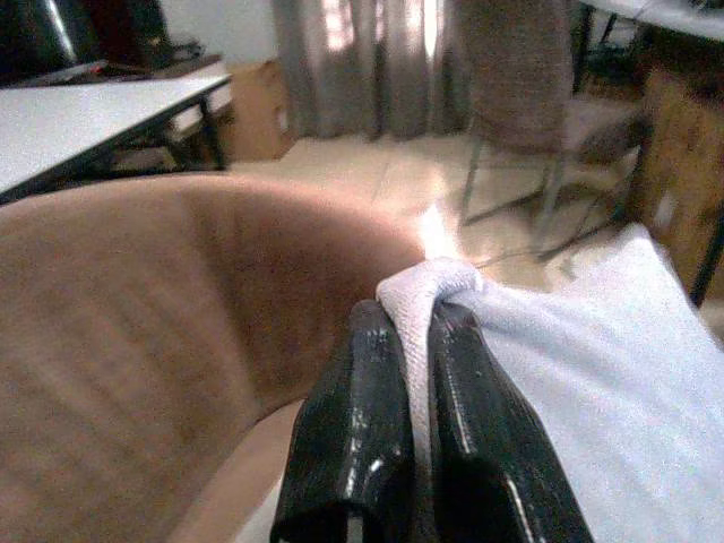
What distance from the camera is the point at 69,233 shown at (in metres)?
0.51

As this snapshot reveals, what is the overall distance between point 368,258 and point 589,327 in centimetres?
48.8

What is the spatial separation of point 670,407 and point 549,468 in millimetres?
89

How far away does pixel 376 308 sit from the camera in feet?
0.28

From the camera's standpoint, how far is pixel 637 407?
0.12m

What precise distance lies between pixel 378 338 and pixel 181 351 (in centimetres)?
53.8

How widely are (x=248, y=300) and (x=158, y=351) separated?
122 mm

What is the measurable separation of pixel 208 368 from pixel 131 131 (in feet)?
1.60

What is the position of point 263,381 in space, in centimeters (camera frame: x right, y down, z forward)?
(-14.1, 15.1, 64.3)

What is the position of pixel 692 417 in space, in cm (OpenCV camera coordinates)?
(9.0, 4.0, 12.7)

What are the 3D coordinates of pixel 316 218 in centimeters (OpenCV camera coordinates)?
(-6.4, -7.1, 61.3)

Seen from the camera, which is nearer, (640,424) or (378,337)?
(378,337)

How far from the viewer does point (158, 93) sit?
3.228ft

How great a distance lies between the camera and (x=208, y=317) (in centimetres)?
58.4

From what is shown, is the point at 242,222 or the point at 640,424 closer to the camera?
the point at 640,424

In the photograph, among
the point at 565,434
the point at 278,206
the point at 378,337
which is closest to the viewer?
the point at 378,337

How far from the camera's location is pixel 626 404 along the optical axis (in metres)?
0.12

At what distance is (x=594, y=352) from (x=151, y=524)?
56.0 centimetres

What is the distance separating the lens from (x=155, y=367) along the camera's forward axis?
0.53 meters

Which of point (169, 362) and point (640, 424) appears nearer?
point (640, 424)

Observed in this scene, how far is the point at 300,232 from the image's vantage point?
0.60 metres

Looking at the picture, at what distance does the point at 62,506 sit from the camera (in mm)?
440

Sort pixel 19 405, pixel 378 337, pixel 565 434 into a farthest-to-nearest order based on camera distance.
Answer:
pixel 19 405 > pixel 565 434 > pixel 378 337
